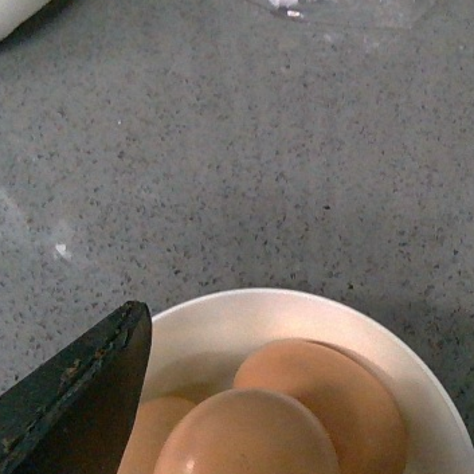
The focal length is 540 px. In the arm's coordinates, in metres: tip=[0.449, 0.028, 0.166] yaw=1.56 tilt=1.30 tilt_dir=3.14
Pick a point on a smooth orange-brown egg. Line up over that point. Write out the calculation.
Smooth orange-brown egg: pixel (357, 411)
Where the gripper would land: (348, 443)
Offset right in the picture ≈ 0.003 m
Offset up in the picture ≈ 0.009 m
Picture right, in the arm's axes = (cos(yaw), sin(yaw)) = (cos(1.56), sin(1.56)) = (0.011, 1.000)
Picture up, in the arm's axes = (-sin(yaw), cos(yaw)) = (-1.000, 0.011)
Move = offset right × picture right + offset up × picture up = 0.003 × (0.011, 1.000) + 0.009 × (-1.000, 0.011) = (-0.009, 0.003) m
Target = tip + move = (0.449, 0.028) + (-0.009, 0.003) = (0.440, 0.031) m
Distance to move = √((-0.009)² + 0.003²) = 0.009 m
Lined up to begin with (within 0.02 m)? 0.009 < 0.02, so yes
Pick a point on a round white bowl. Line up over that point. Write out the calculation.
Round white bowl: pixel (204, 335)
Where the gripper would land: (348, 443)
Offset right in the picture ≈ -0.043 m
Offset up in the picture ≈ 0.033 m
Picture right, in the arm's axes = (cos(yaw), sin(yaw)) = (cos(1.56), sin(1.56)) = (0.011, 1.000)
Picture up, in the arm's axes = (-sin(yaw), cos(yaw)) = (-1.000, 0.011)
Move = offset right × picture right + offset up × picture up = -0.043 × (0.011, 1.000) + 0.033 × (-1.000, 0.011) = (-0.033, -0.043) m
Target = tip + move = (0.449, 0.028) + (-0.033, -0.043) = (0.416, -0.015) m
Distance to move = √((-0.033)² + (-0.043)²) = 0.054 m
Lined up to begin with (within 0.02 m)? 0.054 ≥ 0.02, so no
